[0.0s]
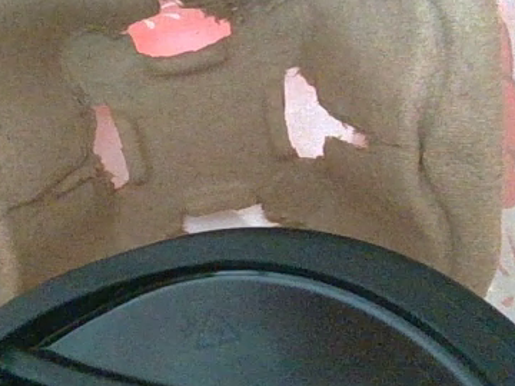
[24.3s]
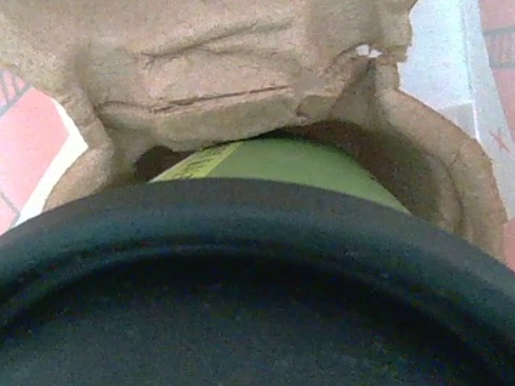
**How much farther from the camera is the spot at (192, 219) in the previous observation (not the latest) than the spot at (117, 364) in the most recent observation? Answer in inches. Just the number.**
4.1

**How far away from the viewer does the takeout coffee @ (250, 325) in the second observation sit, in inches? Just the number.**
2.1

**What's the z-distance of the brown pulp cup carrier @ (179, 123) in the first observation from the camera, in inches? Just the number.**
5.8

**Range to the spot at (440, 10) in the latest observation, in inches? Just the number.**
6.9

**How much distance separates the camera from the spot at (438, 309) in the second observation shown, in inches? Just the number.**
2.4

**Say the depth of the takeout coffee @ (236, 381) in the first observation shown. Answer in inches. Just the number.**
2.6

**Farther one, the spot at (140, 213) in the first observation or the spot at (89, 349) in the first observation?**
spot at (140, 213) in the first observation

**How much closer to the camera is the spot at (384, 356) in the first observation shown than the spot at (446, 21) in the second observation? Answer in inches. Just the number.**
4.4

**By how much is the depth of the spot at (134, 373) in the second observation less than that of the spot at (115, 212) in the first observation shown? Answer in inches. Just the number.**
3.9

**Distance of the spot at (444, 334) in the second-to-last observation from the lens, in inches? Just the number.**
2.5

